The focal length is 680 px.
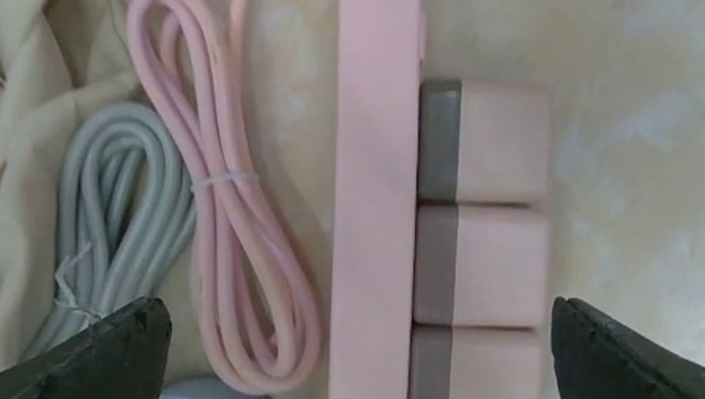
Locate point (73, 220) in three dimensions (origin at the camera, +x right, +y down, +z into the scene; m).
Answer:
(-0.117, 0.009, 0.285)

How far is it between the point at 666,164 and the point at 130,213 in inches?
8.56

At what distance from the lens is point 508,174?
226 millimetres

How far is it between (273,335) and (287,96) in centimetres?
9.9

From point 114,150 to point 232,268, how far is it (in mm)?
75

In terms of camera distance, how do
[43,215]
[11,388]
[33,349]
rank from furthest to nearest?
[33,349]
[43,215]
[11,388]

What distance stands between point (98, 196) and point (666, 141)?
22.1cm

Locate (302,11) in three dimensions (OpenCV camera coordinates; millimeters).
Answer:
(-21, -77, 283)

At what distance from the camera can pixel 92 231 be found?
28.7 centimetres

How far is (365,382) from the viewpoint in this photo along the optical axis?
228mm

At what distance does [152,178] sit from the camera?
0.284 m

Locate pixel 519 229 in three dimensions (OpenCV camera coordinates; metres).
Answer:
(0.055, 0.010, 0.226)

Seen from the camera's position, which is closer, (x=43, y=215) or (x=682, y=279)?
(x=682, y=279)

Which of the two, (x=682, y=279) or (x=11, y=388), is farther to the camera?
(x=682, y=279)

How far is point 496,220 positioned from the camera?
0.226m

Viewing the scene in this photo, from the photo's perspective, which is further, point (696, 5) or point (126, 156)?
point (126, 156)

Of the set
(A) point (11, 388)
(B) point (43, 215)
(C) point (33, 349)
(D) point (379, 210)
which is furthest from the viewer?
(C) point (33, 349)

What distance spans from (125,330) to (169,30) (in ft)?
0.638

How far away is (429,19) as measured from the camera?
263 millimetres

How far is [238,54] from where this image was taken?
0.283 meters

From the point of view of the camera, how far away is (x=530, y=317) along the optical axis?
227 mm

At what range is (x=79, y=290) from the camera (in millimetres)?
288
